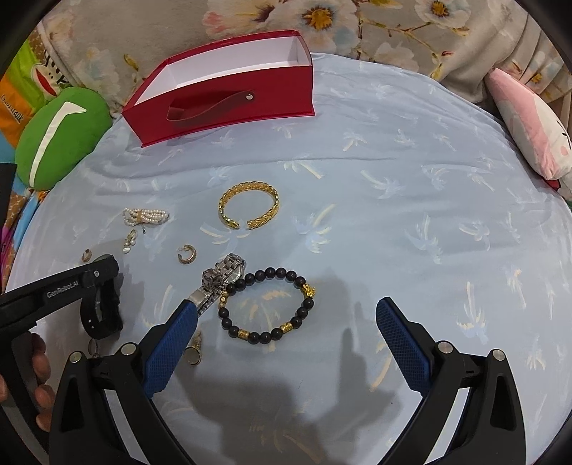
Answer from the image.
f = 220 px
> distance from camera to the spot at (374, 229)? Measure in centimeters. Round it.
Approximately 19 centimeters
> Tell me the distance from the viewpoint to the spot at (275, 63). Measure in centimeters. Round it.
Approximately 40 centimeters
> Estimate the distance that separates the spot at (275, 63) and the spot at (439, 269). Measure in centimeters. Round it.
Approximately 53 centimeters
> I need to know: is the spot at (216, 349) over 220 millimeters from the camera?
No
